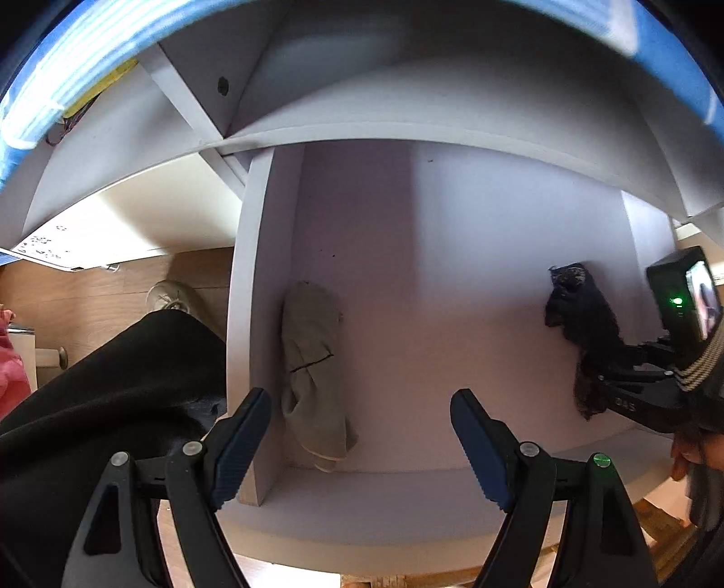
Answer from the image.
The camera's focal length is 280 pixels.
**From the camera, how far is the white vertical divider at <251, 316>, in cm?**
16.7 centimetres

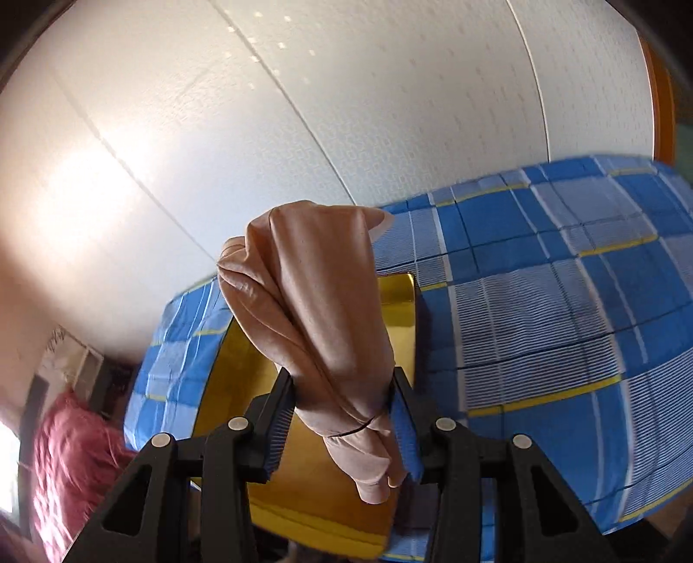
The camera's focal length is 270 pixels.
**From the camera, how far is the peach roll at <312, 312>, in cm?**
10.2 centimetres

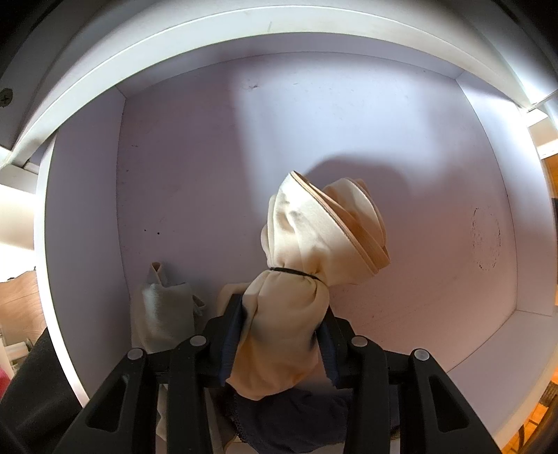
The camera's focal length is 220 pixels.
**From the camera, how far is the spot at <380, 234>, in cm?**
10.1 centimetres

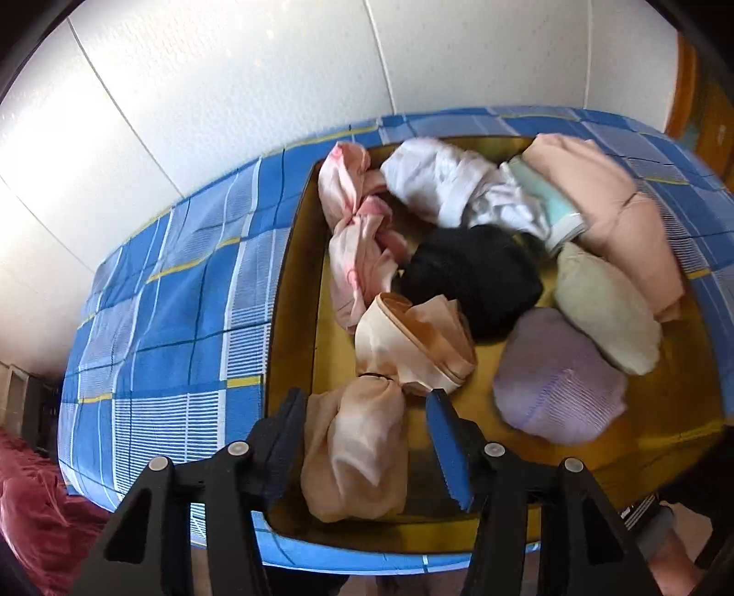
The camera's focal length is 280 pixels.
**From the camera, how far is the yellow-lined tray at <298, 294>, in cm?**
18.5 centimetres

